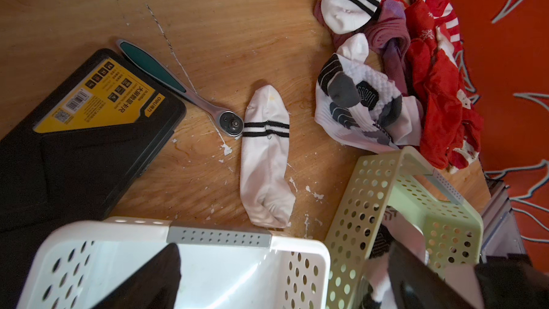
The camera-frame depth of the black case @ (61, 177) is 0.17 m.
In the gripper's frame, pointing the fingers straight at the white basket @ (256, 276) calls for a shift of 0.03 m to the left and 0.16 m down.
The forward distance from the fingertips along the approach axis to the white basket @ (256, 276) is 0.09 m.
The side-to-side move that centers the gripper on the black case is 0.18 m to the left.
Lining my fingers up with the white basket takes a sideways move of 0.03 m to the left.
